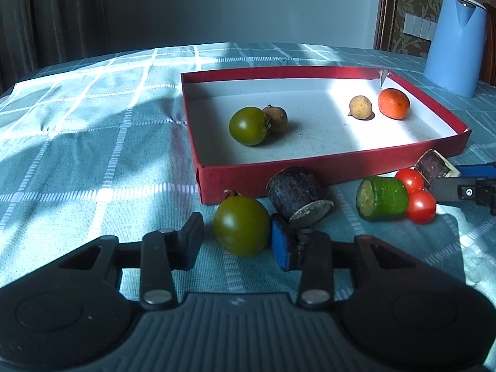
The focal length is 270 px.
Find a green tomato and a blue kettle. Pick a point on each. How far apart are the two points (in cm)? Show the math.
Green tomato: pixel (241, 221), depth: about 13.3 cm
Blue kettle: pixel (446, 52), depth: about 43.4 cm
Gap in the image plane: about 53.7 cm
Depth gap = 43.4 - 13.3 = 30.1 cm
Straight-line distance = sqrt(gap in the image plane^2 + depth gap^2) = sqrt(53.7^2 + 30.1^2) = 61.6 cm
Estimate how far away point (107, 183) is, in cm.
19.7
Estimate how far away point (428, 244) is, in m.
0.151
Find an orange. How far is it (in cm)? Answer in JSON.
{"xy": [393, 102], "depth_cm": 28.9}
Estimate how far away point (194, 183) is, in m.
0.203
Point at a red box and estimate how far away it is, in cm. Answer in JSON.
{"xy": [305, 86], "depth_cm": 35.1}
